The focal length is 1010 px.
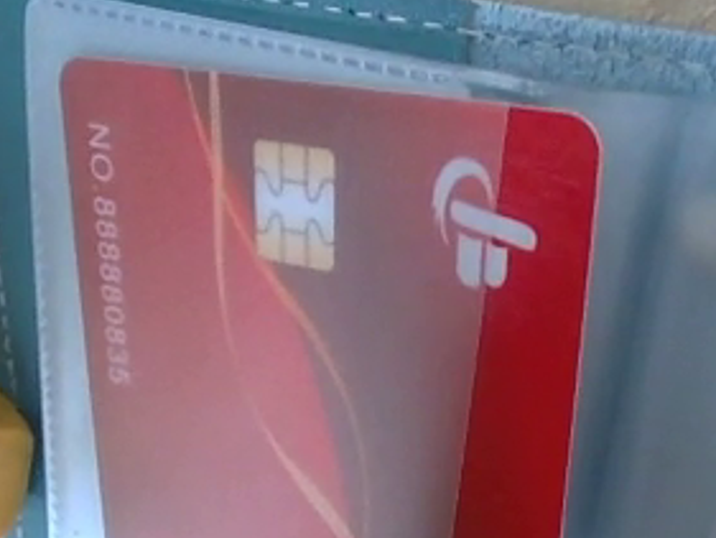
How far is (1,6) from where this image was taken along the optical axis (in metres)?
0.111

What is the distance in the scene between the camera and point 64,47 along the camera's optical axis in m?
0.106

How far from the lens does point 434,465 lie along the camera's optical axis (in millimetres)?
92

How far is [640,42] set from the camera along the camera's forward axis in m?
0.083

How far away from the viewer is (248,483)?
4.09 inches

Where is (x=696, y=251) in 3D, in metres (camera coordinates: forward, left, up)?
(0.082, -0.028, 0.002)

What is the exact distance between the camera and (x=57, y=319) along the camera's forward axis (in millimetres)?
115

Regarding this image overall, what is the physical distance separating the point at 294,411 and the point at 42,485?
0.140 feet

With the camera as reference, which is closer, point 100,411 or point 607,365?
point 607,365

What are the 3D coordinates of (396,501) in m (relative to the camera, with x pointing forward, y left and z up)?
(0.095, -0.004, -0.022)

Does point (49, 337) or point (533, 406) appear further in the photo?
point (49, 337)

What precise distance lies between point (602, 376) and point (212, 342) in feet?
0.128

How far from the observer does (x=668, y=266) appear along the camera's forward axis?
83mm

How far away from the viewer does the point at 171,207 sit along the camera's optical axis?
0.332ft

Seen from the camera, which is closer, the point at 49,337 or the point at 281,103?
the point at 281,103

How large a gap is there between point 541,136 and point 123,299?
0.161 feet

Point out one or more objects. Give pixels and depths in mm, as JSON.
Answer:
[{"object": "red credit card", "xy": [309, 414], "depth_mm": 98}]

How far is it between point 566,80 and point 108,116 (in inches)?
1.81
